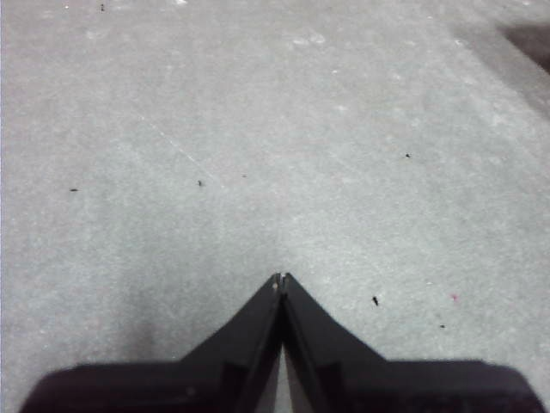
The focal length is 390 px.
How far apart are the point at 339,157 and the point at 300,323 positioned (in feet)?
0.62

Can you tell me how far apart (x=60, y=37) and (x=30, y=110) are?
0.11m

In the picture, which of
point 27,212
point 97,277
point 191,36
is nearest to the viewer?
point 97,277

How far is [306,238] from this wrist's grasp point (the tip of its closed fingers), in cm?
8.9

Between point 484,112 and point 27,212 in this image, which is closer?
point 27,212

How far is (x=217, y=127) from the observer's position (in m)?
0.28

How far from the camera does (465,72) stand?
1.184ft

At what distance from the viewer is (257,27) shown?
0.38 m

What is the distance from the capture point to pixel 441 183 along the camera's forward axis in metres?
0.26

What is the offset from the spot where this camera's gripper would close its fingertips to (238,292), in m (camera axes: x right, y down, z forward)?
(-0.021, 0.015, 0.062)

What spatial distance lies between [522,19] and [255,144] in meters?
0.40

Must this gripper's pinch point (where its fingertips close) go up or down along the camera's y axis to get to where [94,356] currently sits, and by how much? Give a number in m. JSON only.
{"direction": "down", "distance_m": 0.037}

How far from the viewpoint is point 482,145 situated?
29.3 cm

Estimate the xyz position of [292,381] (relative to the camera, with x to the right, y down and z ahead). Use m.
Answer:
(0.003, 0.046, 0.104)

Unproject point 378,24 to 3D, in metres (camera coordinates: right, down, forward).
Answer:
(0.102, -0.192, 0.412)

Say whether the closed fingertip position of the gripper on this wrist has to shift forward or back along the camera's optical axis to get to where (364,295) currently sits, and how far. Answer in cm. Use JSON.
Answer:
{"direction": "forward", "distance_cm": 6.8}

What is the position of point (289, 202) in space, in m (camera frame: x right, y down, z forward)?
(0.005, -0.003, 0.237)

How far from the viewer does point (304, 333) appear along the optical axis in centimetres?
8.9

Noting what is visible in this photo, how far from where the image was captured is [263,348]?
0.09 metres

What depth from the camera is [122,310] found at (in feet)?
0.60

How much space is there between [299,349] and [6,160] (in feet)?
0.77

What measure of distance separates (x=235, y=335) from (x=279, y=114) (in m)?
0.23

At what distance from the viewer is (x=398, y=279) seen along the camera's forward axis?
0.685 feet

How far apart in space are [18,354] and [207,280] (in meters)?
0.09

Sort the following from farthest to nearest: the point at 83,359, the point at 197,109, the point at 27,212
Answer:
1. the point at 197,109
2. the point at 27,212
3. the point at 83,359

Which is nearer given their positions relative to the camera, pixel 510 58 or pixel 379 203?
pixel 379 203

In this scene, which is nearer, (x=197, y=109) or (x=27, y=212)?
(x=27, y=212)
